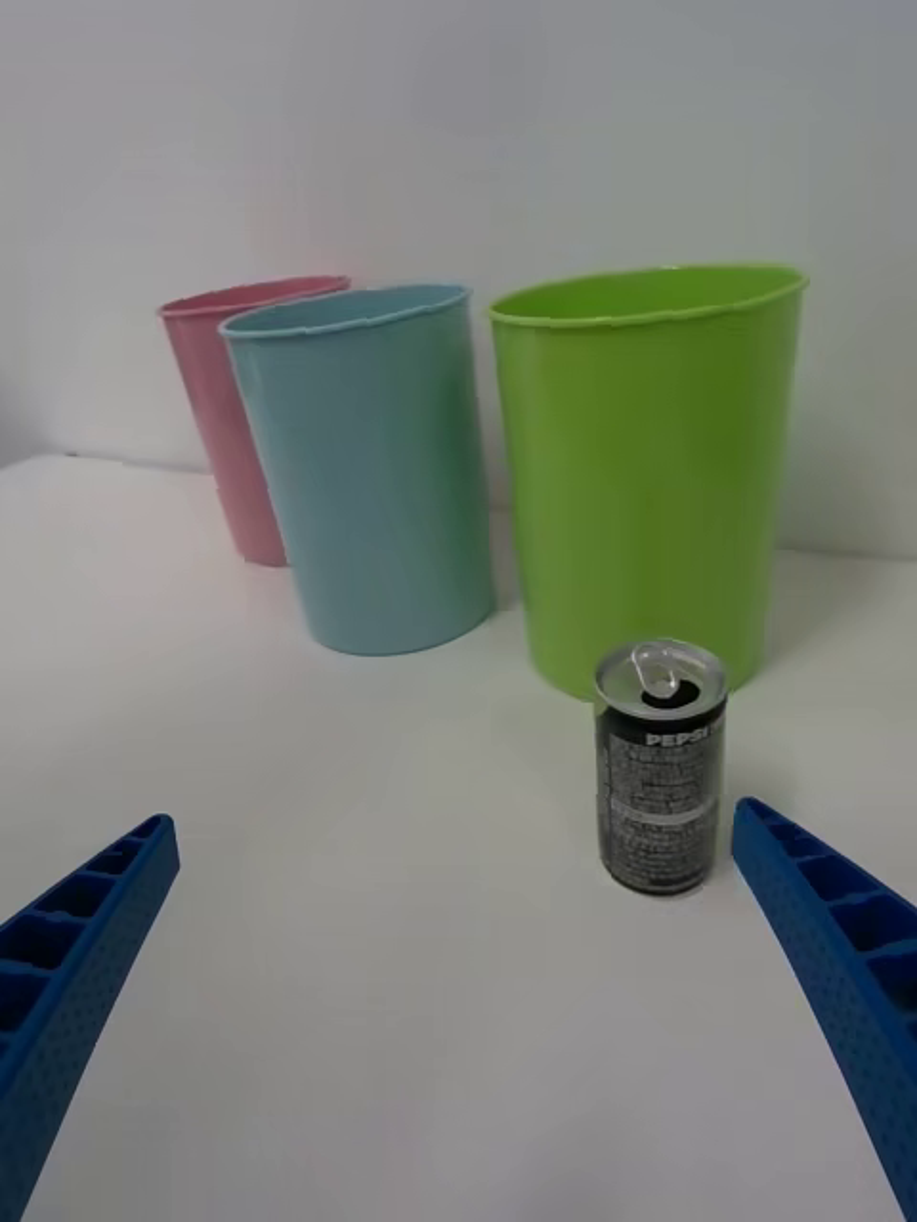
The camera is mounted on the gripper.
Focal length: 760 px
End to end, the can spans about 112 millimetres.
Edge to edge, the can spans 50 millimetres.
